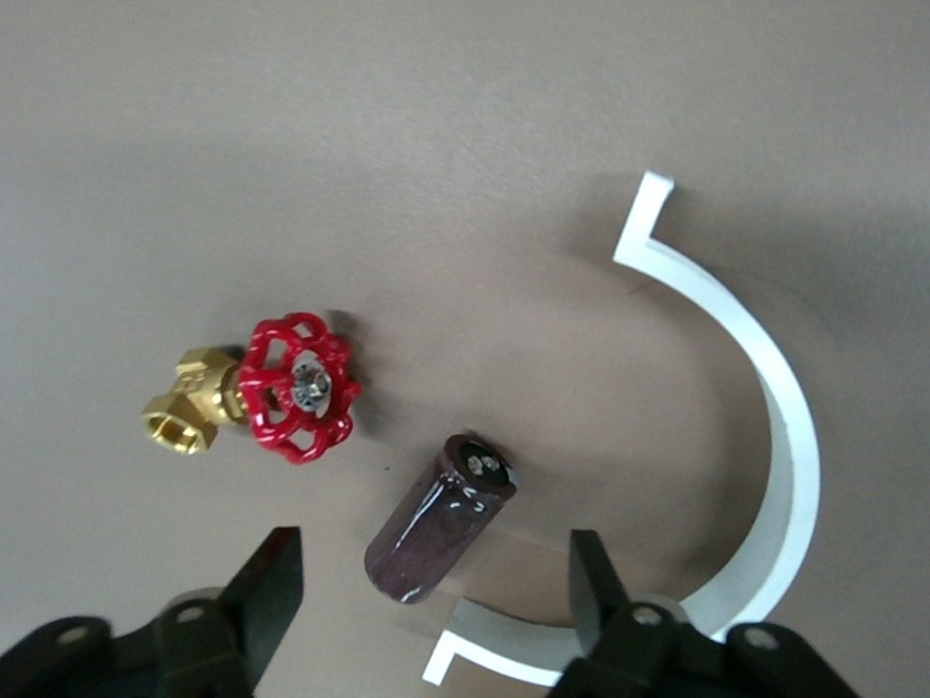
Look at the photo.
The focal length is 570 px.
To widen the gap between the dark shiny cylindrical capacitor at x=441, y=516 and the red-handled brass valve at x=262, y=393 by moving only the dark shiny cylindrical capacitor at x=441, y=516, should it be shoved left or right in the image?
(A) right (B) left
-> (A)
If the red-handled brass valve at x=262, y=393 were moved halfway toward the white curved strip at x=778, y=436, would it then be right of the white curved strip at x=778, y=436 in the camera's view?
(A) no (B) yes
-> (A)
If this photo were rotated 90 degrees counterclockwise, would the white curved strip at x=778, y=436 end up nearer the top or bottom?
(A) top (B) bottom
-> (A)
